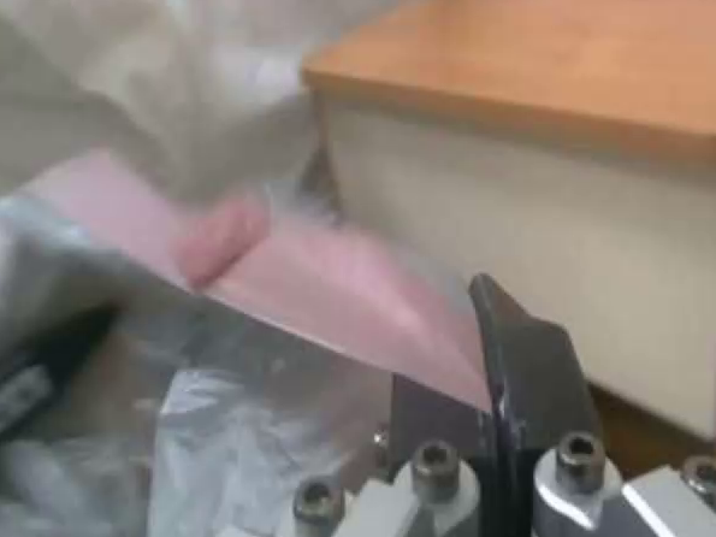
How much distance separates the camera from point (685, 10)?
15.82 inches

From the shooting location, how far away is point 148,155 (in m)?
0.486

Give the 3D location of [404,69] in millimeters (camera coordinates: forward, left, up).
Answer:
(473, -39, 120)

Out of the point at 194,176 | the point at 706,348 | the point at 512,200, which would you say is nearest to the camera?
the point at 706,348

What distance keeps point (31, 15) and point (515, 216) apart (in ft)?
1.086

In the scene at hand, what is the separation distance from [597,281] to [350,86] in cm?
23.7

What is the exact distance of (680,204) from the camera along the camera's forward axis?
31.4 centimetres

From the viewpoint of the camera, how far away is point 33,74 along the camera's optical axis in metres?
0.409

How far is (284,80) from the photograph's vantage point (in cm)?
61.7

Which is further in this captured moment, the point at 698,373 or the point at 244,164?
the point at 244,164

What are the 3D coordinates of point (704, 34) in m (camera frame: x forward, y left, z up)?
(0.364, -0.227, 0.116)

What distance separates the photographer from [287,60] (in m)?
0.620

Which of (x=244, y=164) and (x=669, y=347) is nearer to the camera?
(x=669, y=347)

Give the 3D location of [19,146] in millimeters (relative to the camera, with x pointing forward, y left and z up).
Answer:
(431, 232, 63)

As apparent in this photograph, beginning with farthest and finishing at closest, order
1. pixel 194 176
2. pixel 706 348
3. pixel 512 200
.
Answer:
pixel 194 176, pixel 512 200, pixel 706 348

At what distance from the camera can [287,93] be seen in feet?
2.025

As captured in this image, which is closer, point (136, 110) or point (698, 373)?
point (698, 373)

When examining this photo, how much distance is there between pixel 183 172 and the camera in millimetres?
513

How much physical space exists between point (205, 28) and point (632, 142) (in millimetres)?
406

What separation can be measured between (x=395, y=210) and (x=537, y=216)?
0.159 meters

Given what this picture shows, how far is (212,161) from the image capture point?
579mm

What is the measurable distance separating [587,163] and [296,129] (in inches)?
14.06

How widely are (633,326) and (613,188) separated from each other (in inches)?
3.02
